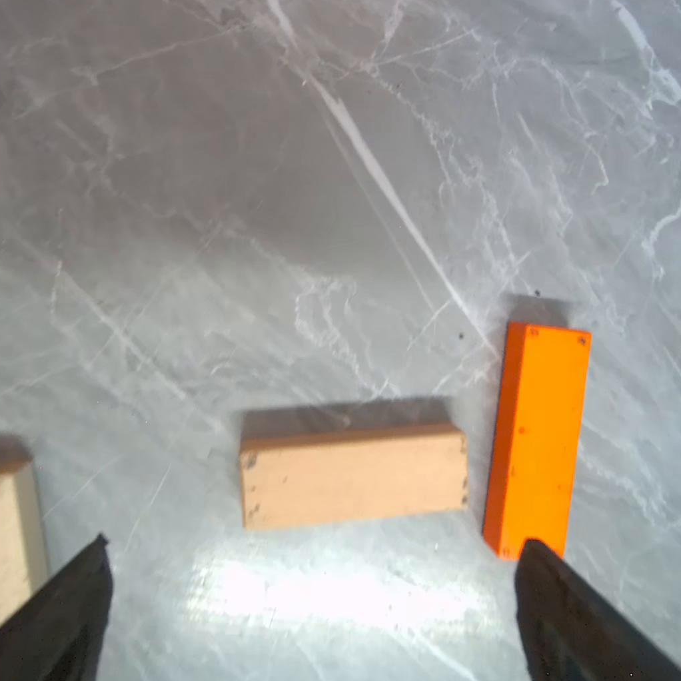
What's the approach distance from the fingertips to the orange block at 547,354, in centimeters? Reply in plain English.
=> The forward offset of the orange block at 547,354 from the gripper's fingertips along the tool axis is 9.0 centimeters.
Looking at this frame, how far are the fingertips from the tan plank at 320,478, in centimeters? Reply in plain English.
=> Right now, the tan plank at 320,478 is 7.6 centimeters from the gripper tips.
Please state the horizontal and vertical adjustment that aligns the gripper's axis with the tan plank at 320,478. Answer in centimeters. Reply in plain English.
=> The alignment correction needed for the tan plank at 320,478 in the tool frame is 0.1 centimeters to the right and 4.2 centimeters down.
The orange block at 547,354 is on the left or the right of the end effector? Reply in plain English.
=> To reach the orange block at 547,354, the hand has to go right.
